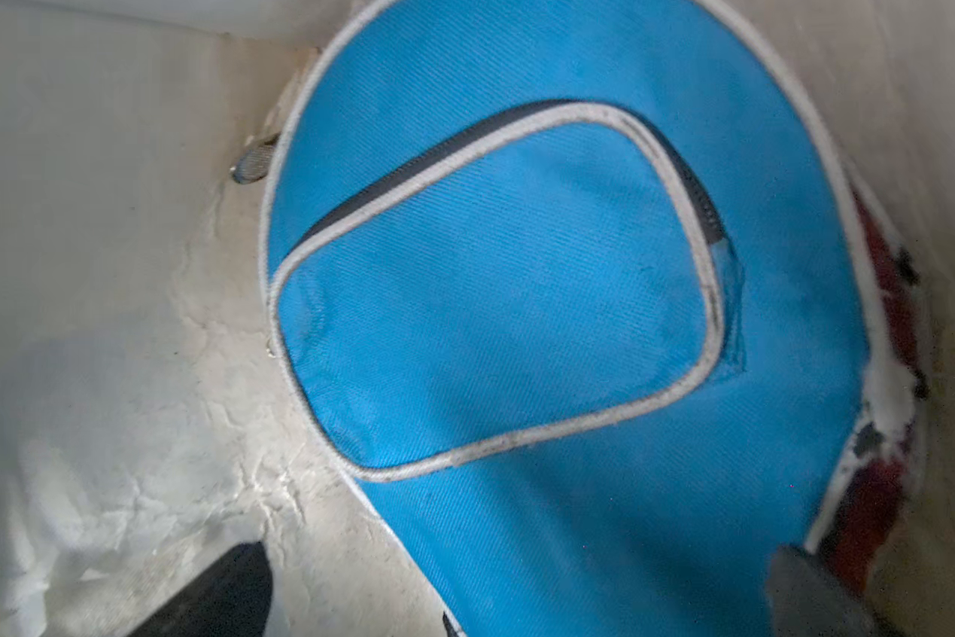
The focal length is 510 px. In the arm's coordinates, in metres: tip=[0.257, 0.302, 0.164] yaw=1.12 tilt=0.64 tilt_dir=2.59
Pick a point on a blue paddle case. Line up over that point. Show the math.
Blue paddle case: at (528, 312)
Going straight down, the gripper lands at: (514, 503)
Error right in the image ~ 0.002 m
Error up in the image ~ 0.051 m
Image right, in the arm's axes = (cos(yaw), sin(yaw)) = (cos(1.12), sin(1.12)) = (0.436, 0.900)
Image up, in the arm's axes = (-sin(yaw), cos(yaw)) = (-0.900, 0.436)
Move = error right * image right + error up * image up = 0.002 * (0.436, 0.900) + 0.051 * (-0.900, 0.436) = (-0.045, 0.024) m
New position = tip + move = (0.257, 0.302) + (-0.045, 0.024) = (0.212, 0.326) m
Length of the move = sqrt((-0.045)**2 + 0.024**2) = 0.051 m
Already lined up (within 0.02 m)? 0.051 >= 0.02, so no
